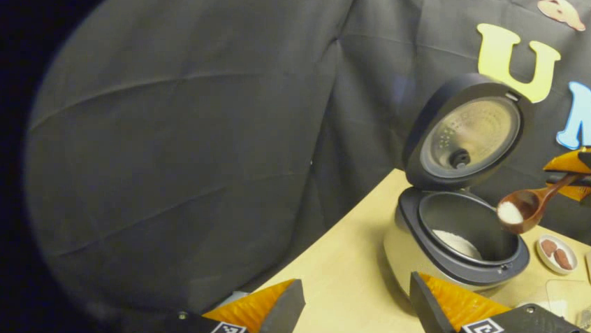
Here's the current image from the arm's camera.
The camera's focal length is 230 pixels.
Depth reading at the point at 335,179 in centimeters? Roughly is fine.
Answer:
It's roughly 105 centimetres from the lens.
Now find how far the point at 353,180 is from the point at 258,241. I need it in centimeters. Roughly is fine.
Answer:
That's roughly 52 centimetres.
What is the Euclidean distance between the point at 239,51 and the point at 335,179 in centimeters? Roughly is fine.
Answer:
I get 76 centimetres.
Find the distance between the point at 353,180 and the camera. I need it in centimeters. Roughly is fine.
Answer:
Somewhere near 99 centimetres.
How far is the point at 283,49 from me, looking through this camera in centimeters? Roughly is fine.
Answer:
The depth is 66 centimetres.
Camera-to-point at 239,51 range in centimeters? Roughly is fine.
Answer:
Roughly 58 centimetres.
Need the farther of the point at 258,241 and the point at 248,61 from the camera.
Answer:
The point at 258,241, it's more distant.
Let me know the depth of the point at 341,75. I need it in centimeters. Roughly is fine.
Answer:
About 84 centimetres.
